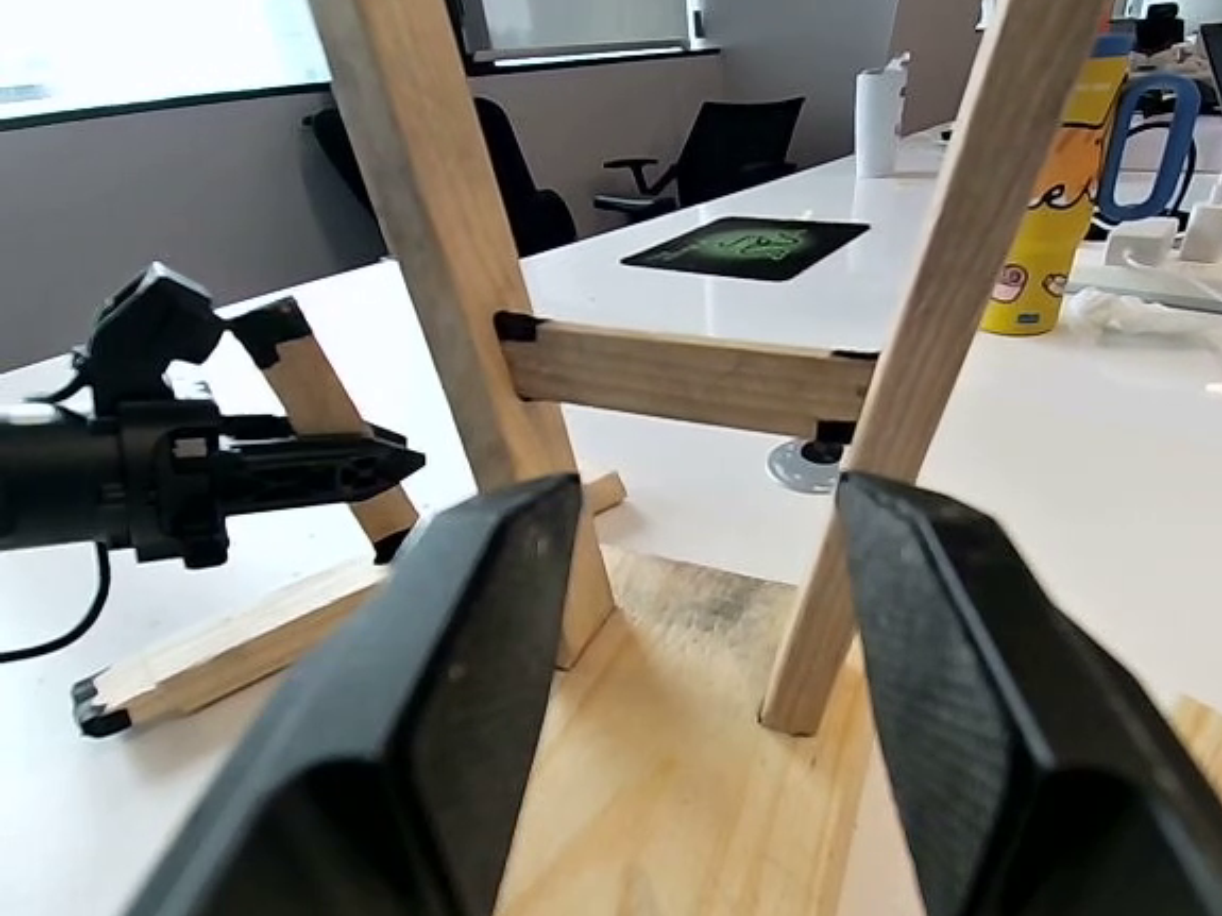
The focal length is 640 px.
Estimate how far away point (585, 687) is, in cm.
22.4
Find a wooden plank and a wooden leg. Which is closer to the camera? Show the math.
Wooden plank: at (398, 83), depth ~ 16.9 cm
Wooden leg: at (200, 668), depth ~ 25.7 cm
Comparison: 16.9 < 25.7
Closer: wooden plank
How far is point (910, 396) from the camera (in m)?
0.153
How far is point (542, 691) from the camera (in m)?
0.085
